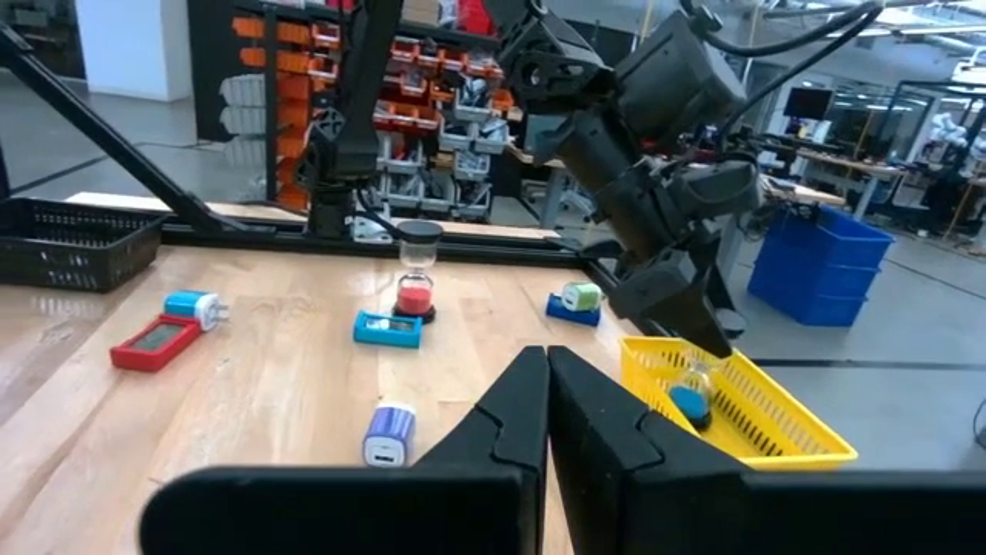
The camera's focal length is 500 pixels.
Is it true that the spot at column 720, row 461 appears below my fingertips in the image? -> Yes.
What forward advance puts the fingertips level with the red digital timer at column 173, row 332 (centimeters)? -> About 27.8 cm.
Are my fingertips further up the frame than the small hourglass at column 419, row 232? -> No.
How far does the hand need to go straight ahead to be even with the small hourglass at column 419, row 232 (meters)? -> About 0.395 m.
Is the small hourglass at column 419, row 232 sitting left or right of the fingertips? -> Left.
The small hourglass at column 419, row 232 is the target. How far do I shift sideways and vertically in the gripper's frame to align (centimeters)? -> 8.9 cm left; 7.9 cm down.
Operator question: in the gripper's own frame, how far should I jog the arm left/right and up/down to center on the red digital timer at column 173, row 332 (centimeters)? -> 28.3 cm left; 13.3 cm down.
